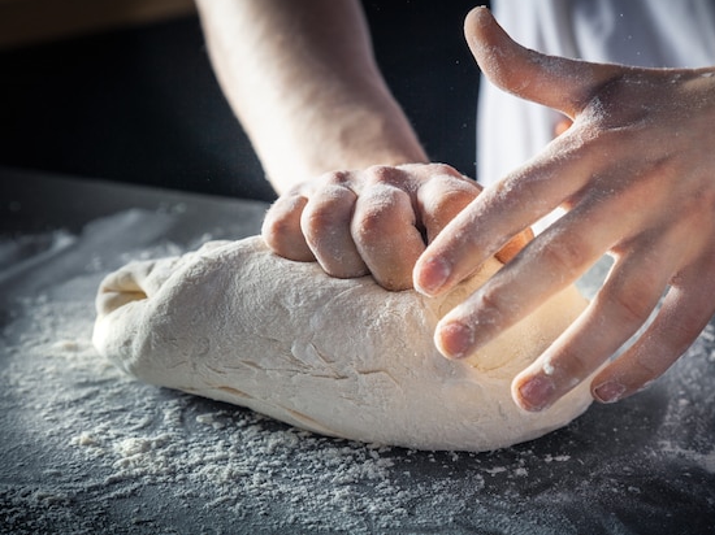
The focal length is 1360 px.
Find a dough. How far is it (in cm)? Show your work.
Location: (324, 349)
Opposite edges: (98, 303), (589, 400)
Apparent size = sqrt((589 - 98)^2 + (400 - 303)^2) = 500 px
True size: about 20.5 cm
Depth = focal length * true size / apparent size = 1360 * 20.5 / 500 = 55.8 cm
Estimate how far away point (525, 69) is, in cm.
49.7
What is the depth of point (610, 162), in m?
0.501
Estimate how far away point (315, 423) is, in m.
0.559
